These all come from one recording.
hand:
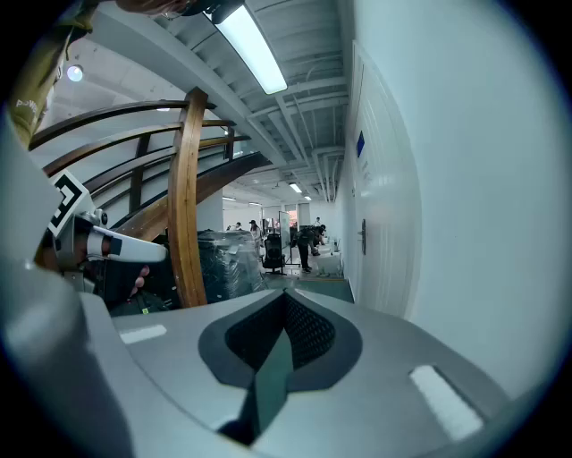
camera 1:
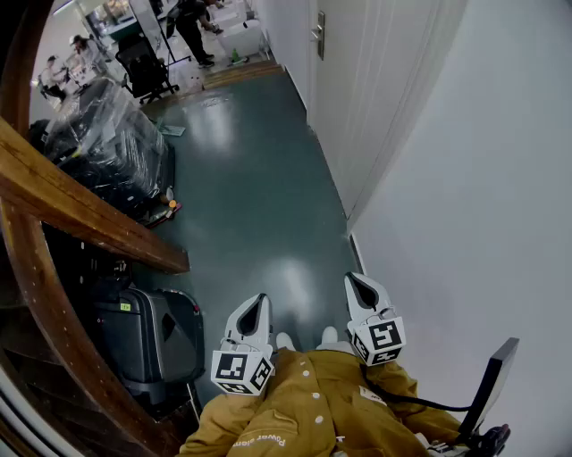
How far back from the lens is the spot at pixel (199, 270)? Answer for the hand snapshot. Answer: Maybe 0.81 m.
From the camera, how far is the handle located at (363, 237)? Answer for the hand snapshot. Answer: Around 1.18 m.
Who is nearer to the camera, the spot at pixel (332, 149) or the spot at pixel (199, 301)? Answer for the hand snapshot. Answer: The spot at pixel (199, 301), it seems.
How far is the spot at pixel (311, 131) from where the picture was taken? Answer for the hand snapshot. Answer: Maybe 1.67 m.
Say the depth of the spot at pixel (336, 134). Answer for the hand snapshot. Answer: That's 1.73 m.
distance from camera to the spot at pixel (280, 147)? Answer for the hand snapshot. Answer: The spot at pixel (280, 147) sits about 2.28 m away.
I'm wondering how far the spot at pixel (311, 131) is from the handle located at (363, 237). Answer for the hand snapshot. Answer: About 1.59 m, straight-line.
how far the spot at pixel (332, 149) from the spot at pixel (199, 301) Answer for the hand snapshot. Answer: 2.37 m
